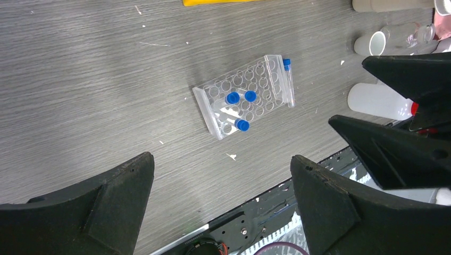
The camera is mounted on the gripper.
Taken left-right from the claw, the white squeeze bottle is located 28.3 centimetres right.
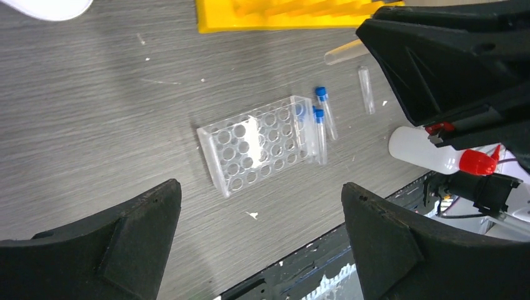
Taken left-right from the claw, the white squeeze bottle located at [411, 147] is located 24.7 centimetres right.
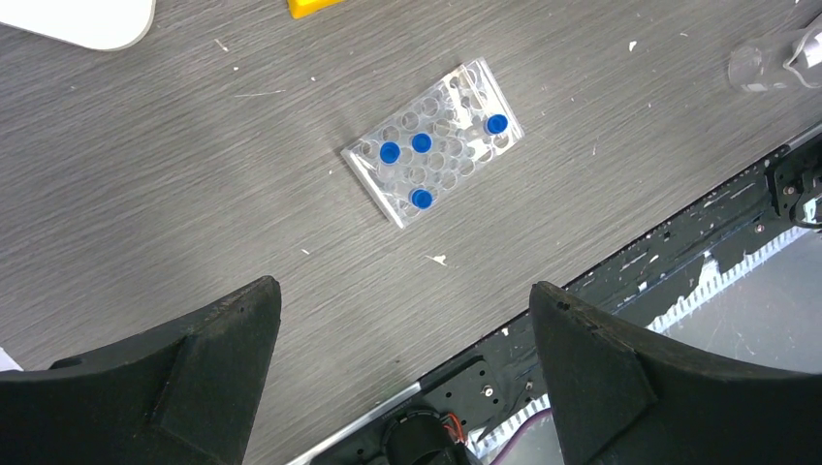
Taken left-right from the claw, the small blue-capped vial located at [421, 142] is located 1.0 centimetres right.
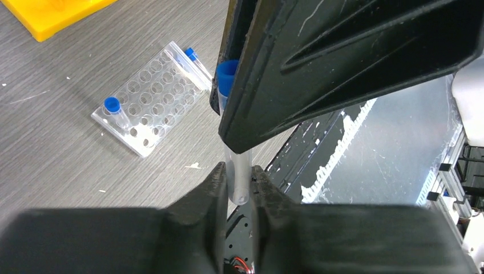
Taken left-right from the claw, the small blue-capped vial located at [111, 102] is located 12.0 centimetres left.
